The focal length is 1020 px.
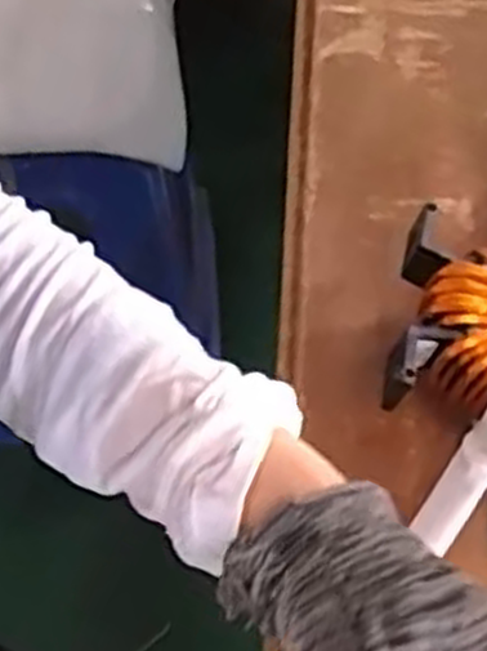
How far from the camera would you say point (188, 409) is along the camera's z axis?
338 millimetres

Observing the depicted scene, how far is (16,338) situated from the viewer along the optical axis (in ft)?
1.224

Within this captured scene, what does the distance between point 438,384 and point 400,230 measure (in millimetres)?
103

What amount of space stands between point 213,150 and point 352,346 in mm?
1021

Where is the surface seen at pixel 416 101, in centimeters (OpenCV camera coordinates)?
(9.3, -12.1, 56.9)

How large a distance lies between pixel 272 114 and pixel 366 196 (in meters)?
0.968

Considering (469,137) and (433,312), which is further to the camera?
(469,137)

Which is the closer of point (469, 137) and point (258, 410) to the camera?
point (258, 410)

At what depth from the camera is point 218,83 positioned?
1524 millimetres

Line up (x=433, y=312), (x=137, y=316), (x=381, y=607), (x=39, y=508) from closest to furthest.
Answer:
(x=381, y=607) → (x=137, y=316) → (x=433, y=312) → (x=39, y=508)

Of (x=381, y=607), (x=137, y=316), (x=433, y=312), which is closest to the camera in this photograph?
(x=381, y=607)

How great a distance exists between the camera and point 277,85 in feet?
4.978

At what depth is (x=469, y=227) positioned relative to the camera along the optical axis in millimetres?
535

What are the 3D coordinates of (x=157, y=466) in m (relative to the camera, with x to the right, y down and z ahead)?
(-0.029, 0.048, 0.344)

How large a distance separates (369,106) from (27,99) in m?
0.356

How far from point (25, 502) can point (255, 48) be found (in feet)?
2.563

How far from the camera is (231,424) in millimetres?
329

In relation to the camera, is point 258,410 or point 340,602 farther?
point 258,410

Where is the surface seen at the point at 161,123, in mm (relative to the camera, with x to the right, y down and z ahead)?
(-66, -162, 823)

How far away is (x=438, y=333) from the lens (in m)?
0.437

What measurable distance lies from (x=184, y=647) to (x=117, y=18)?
2.234 feet

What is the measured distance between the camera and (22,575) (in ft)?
3.798

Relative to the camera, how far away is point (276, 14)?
1607 millimetres
